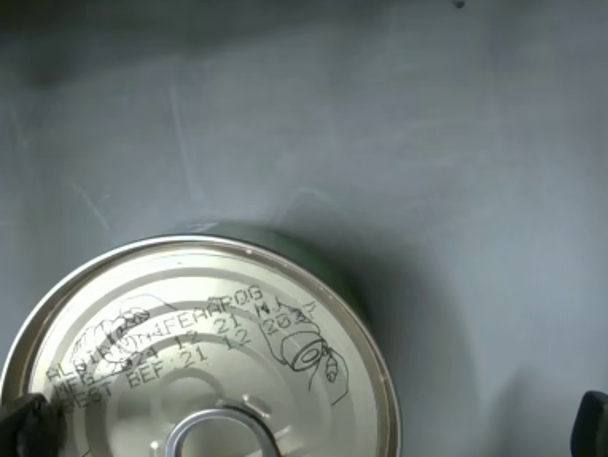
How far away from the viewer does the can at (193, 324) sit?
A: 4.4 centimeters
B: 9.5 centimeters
B: 9.5 centimeters
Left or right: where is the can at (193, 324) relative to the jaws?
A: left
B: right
A: left
